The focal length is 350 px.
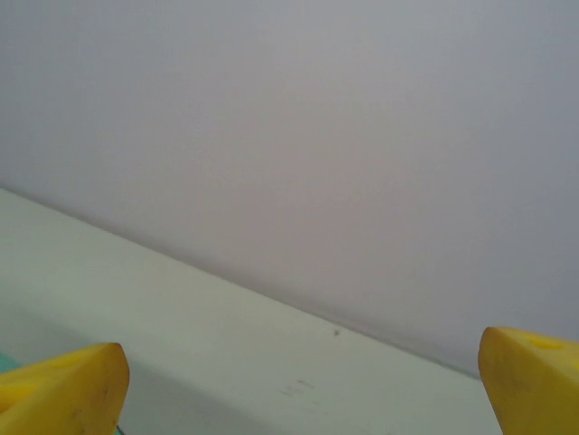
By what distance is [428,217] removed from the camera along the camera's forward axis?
0.445 m

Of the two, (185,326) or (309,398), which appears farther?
(185,326)

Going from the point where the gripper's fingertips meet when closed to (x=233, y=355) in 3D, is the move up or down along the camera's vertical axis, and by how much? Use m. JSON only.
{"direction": "down", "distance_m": 0.149}

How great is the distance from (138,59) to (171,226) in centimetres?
25.2

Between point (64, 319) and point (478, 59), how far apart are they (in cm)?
57.9

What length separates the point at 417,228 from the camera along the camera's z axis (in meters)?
0.454

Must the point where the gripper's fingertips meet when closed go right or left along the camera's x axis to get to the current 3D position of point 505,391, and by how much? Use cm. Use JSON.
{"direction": "right", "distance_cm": 4.9}

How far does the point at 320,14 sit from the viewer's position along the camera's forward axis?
0.399 metres

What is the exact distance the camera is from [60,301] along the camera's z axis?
1.554ft

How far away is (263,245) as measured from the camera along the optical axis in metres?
0.539

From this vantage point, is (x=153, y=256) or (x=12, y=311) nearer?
(x=12, y=311)

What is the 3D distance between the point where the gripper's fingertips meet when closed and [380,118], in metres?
0.375

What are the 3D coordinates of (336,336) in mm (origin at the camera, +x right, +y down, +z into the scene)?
(70, 188, 555)

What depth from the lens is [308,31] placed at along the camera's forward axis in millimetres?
407

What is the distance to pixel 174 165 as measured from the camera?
0.533 meters

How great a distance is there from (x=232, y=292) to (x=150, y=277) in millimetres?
133

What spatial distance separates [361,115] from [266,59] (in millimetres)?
135

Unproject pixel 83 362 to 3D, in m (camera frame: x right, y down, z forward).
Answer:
(-0.047, 0.033, 0.079)

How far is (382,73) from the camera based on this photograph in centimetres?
40.1

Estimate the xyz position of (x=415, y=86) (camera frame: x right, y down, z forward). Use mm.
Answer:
(140, -147, 396)

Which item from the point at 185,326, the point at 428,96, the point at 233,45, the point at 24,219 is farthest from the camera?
the point at 24,219

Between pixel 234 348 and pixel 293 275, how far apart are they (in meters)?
0.136

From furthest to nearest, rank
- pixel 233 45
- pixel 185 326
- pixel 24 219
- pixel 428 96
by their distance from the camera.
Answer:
pixel 24 219 → pixel 185 326 → pixel 233 45 → pixel 428 96

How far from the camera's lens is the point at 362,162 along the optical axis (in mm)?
445

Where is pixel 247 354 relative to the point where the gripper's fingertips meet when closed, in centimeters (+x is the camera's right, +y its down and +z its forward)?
(-6.0, 15.1, 38.5)

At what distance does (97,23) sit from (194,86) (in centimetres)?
16.6

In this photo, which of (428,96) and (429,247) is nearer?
(428,96)
